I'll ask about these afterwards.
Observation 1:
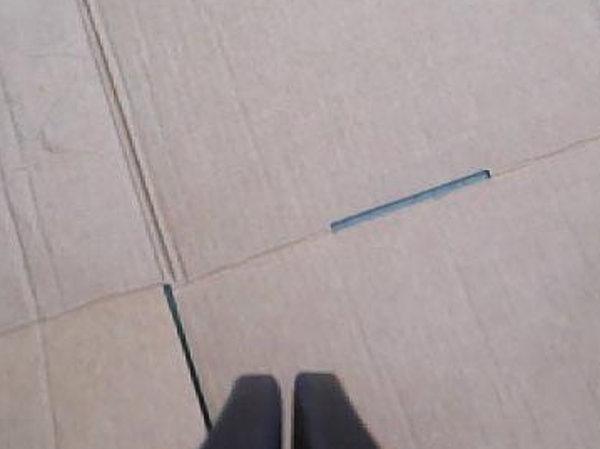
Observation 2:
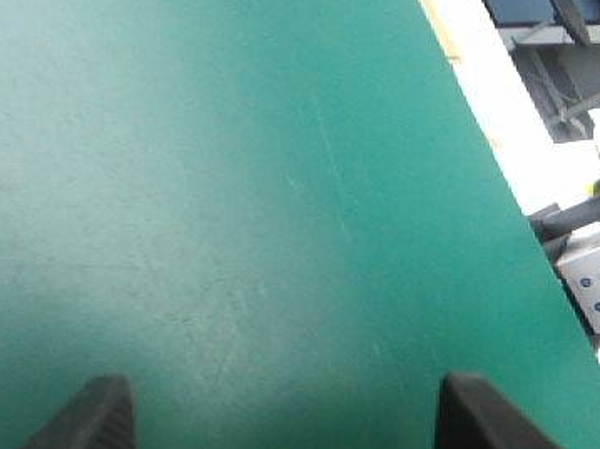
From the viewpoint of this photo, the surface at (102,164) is 0.35 m away.
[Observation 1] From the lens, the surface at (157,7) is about 0.28 m away.
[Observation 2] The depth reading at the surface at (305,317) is 0.42 m.
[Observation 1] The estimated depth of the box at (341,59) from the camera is 0.28 m.
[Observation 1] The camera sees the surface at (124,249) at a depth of 0.26 m.
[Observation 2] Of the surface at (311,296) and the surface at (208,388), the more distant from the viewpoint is the surface at (311,296).
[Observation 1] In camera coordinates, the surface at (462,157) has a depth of 0.27 m.
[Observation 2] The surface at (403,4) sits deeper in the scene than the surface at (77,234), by 0.39 m.
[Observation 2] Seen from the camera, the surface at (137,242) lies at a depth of 0.35 m.
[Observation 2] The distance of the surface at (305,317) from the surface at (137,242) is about 0.11 m.
